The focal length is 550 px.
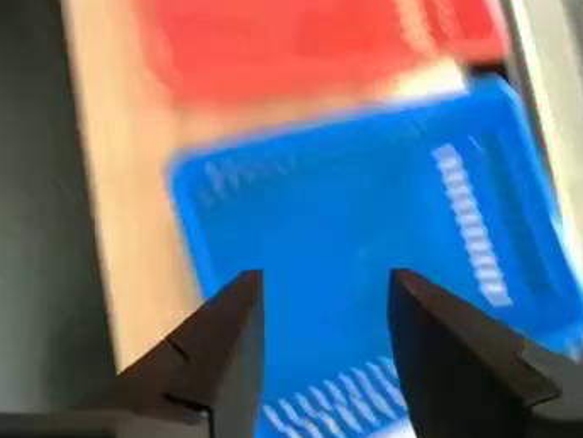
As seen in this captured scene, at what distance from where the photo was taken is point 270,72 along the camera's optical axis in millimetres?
265

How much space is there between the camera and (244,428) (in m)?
0.082

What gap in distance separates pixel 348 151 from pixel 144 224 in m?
0.099

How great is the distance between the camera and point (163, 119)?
24.3cm

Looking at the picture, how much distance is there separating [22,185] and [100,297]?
0.211 ft

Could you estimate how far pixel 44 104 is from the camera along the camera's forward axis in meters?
0.267

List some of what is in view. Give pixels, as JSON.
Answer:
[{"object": "blue basket", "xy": [377, 286]}]

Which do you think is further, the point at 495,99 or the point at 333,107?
the point at 333,107

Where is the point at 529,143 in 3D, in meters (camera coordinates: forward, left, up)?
(0.234, -0.101, 0.032)

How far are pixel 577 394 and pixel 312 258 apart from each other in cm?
19.8

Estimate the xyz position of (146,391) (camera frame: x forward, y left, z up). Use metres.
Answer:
(0.063, 0.016, -0.019)

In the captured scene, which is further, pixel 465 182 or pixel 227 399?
pixel 465 182

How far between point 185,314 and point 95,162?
75 mm

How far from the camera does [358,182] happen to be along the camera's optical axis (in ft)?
0.886

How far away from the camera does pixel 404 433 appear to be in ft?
0.857

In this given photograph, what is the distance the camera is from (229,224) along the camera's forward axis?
0.814ft

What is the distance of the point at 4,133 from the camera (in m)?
0.260

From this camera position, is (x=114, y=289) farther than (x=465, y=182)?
No
